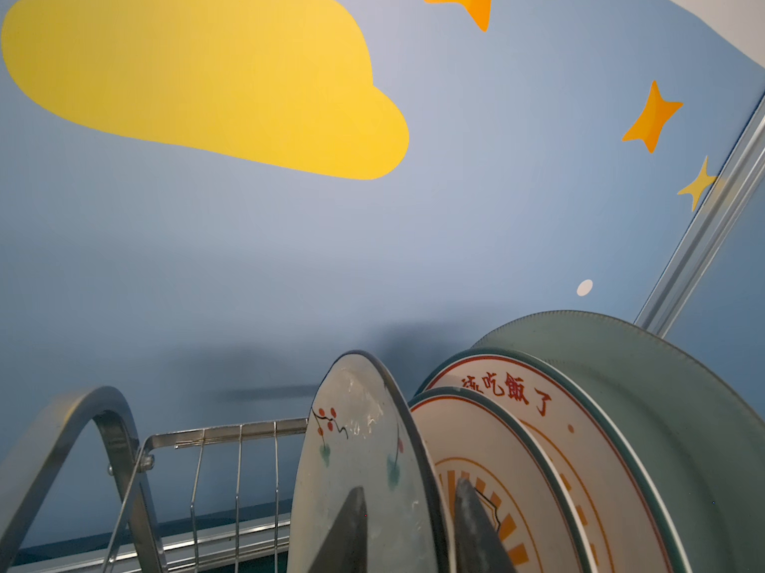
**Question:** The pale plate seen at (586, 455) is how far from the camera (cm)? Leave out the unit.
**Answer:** 14.2

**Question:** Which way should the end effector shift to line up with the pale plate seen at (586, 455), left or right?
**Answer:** right

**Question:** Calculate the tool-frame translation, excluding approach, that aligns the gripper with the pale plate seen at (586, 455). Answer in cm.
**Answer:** right by 7.7, down by 2.9

